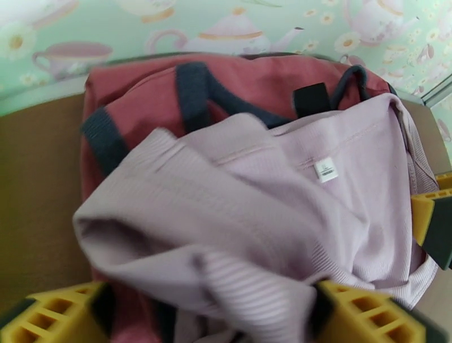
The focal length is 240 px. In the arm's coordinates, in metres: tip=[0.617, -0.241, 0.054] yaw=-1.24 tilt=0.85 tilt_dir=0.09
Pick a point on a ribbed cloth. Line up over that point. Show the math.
Ribbed cloth: pixel (217, 220)
Spot straight below the gripper: (221, 294)
Offset right in the picture: about -0.006 m
Offset up in the picture: about 0.029 m
Picture right, in the arm's axes = (cos(yaw), sin(yaw)) = (cos(-1.24), sin(-1.24)) = (0.325, -0.946)
Picture up, in the arm's axes = (-sin(yaw), cos(yaw)) = (0.946, 0.325)
Move = offset right * picture right + offset up * picture up = -0.006 * (0.325, -0.946) + 0.029 * (0.946, 0.325) = (0.025, 0.015) m
New position = tip + move = (0.617, -0.241) + (0.025, 0.015) = (0.642, -0.226) m
Distance to move = sqrt(0.025^2 + 0.015^2) = 0.029 m
Lined up before the move (within 0.02 m)? 0.029 >= 0.02, so no
